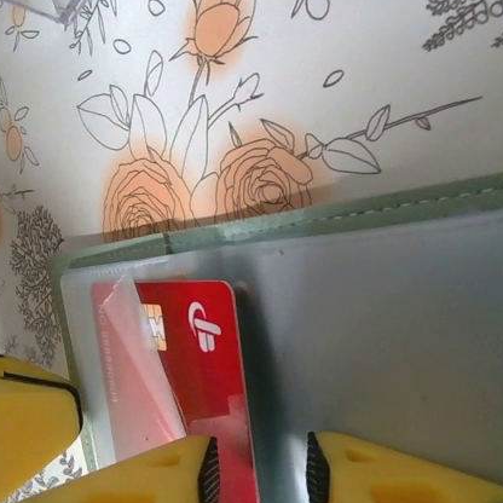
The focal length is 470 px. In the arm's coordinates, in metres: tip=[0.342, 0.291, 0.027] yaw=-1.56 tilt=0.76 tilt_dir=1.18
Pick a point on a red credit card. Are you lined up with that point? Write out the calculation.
Red credit card: at (197, 311)
Going straight down, the gripper lands at: (267, 453)
Gap right in the picture ~ -0.016 m
Gap up in the picture ~ 0.027 m
Picture right, in the arm's axes = (cos(yaw), sin(yaw)) = (cos(-1.56), sin(-1.56)) = (0.011, -1.000)
Picture up, in the arm's axes = (-sin(yaw), cos(yaw)) = (1.000, 0.011)
Move = gap right * picture right + gap up * picture up = -0.016 * (0.011, -1.000) + 0.027 * (1.000, 0.011) = (0.027, 0.016) m
Target = tip + move = (0.342, 0.291) + (0.027, 0.016) = (0.369, 0.307) m
Distance to move = sqrt(0.027**2 + 0.016**2) = 0.031 m
Lined up (within 0.02 m)? 0.031 >= 0.02, so no
